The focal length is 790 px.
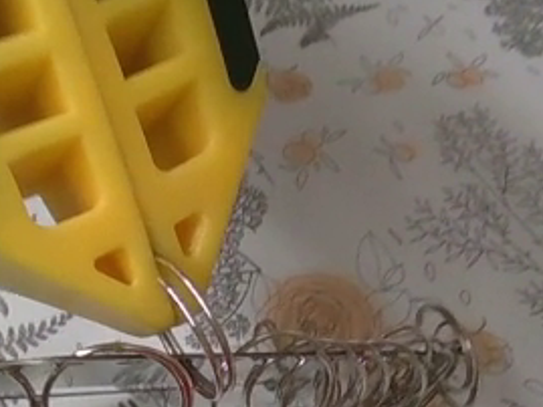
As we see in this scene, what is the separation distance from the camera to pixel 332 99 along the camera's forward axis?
34.6 centimetres

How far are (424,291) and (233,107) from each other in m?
0.189

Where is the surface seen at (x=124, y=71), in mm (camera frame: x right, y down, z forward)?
(-22, -20, 119)

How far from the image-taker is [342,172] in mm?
321

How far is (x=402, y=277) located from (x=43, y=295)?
199 millimetres

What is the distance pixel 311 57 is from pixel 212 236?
0.256 meters

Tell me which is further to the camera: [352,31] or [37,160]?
[352,31]

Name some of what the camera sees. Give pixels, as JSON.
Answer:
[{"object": "keyring", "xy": [126, 389]}]

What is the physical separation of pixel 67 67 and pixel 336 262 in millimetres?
203

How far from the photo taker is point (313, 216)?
1.002 ft

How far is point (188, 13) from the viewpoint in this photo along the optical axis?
0.110 metres

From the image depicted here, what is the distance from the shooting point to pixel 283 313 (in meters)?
0.277

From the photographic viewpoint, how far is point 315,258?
293 millimetres

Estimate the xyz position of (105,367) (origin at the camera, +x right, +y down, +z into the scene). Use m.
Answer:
(-0.055, 0.055, 0.255)

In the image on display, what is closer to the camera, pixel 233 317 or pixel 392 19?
pixel 233 317

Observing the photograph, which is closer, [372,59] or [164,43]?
[164,43]

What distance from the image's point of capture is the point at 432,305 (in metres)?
0.283

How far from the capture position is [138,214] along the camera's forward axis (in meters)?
0.108
